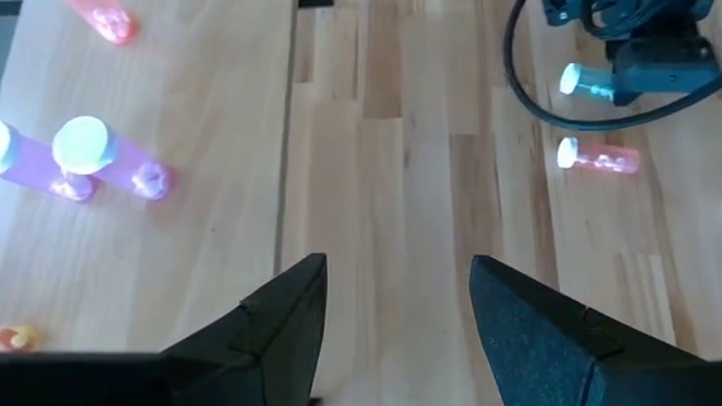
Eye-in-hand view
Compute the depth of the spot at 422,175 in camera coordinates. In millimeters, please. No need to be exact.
386 millimeters
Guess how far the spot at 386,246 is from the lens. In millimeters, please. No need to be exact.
374 millimeters
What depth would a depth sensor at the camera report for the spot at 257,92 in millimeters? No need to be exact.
257 millimeters
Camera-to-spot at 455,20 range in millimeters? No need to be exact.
423 millimeters
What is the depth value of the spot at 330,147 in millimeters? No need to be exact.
402 millimeters
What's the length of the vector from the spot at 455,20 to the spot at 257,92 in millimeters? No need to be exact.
263 millimeters
